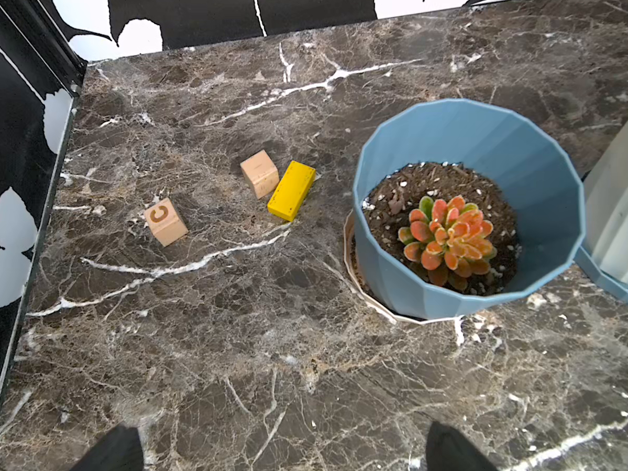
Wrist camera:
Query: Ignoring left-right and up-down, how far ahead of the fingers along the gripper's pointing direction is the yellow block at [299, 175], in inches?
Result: around 11.8in
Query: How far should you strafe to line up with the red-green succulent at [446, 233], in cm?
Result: 11.2cm to the right
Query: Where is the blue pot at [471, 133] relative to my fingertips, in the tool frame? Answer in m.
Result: 0.142m to the right, 0.036m up, 0.207m forward
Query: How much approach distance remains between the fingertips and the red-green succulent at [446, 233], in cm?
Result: around 15.5cm
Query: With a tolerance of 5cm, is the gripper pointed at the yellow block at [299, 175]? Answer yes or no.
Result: yes
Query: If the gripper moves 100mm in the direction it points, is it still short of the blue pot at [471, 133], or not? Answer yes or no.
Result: yes
